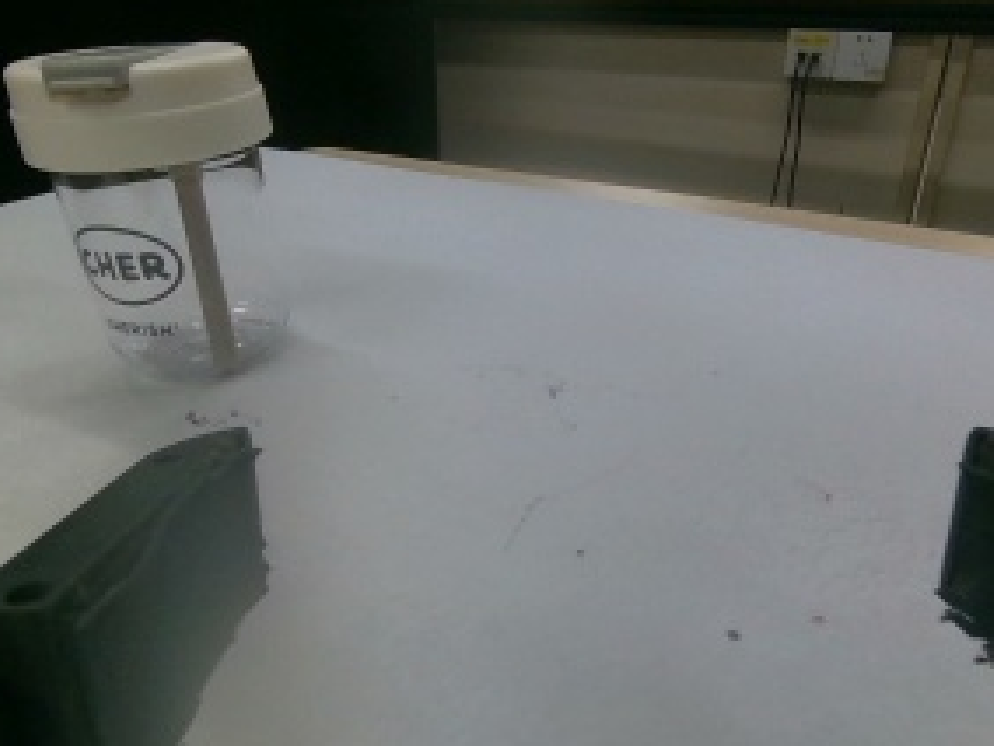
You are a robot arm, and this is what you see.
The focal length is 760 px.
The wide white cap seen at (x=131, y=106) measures 37 millimetres across.
